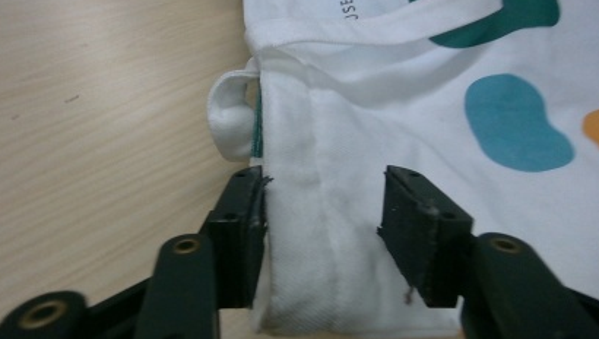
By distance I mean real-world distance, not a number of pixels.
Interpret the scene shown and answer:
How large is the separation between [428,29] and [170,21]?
0.680 feet

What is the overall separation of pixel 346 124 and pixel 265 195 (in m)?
0.075

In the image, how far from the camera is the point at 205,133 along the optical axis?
203mm

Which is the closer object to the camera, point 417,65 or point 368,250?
point 368,250

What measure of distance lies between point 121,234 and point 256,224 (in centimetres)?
11.4

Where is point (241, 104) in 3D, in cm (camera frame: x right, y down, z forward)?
(-2.9, -3.2, 15.8)

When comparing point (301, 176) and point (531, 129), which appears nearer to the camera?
point (301, 176)

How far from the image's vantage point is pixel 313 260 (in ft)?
0.302

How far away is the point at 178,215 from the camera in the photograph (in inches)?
6.71

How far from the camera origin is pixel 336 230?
3.98 inches

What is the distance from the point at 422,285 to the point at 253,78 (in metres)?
0.119

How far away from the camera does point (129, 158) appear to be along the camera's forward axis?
188 millimetres

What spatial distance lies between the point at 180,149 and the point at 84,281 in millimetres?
84

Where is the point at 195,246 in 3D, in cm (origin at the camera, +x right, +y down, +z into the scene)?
(-2.3, 1.7, 6.8)

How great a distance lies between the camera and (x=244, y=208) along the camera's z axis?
0.256 ft

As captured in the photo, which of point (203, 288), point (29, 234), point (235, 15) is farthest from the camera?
point (235, 15)

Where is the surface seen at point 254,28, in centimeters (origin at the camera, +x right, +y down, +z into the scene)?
(-2.4, -7.6, 17.1)

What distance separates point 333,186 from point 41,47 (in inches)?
10.24

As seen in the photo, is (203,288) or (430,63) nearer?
(203,288)

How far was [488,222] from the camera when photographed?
6.20 inches

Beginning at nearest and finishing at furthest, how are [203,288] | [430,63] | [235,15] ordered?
[203,288], [430,63], [235,15]

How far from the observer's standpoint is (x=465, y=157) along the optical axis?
0.589 ft

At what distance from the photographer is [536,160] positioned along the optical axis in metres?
0.181
